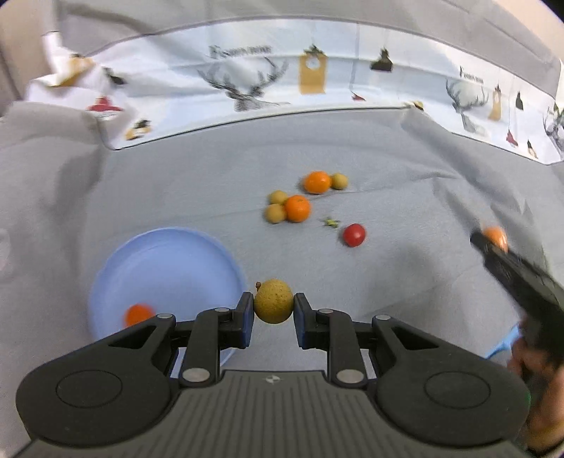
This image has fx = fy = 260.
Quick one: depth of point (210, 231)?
Approx. 35.4 centimetres
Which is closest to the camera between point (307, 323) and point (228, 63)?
Point (307, 323)
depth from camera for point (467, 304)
Approx. 30.8 centimetres
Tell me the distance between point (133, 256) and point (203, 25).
Approx. 44.8 centimetres
